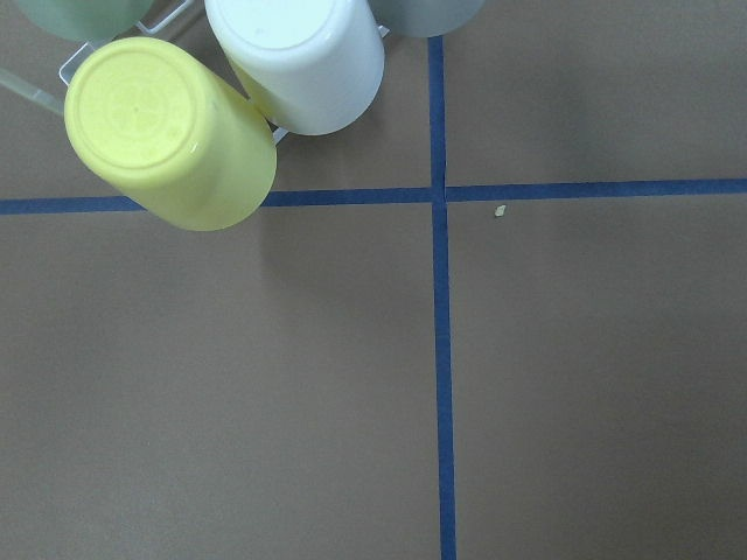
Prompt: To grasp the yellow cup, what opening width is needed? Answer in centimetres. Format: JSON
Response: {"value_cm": 5.7}

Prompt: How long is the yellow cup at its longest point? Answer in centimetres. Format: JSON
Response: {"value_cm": 9.5}

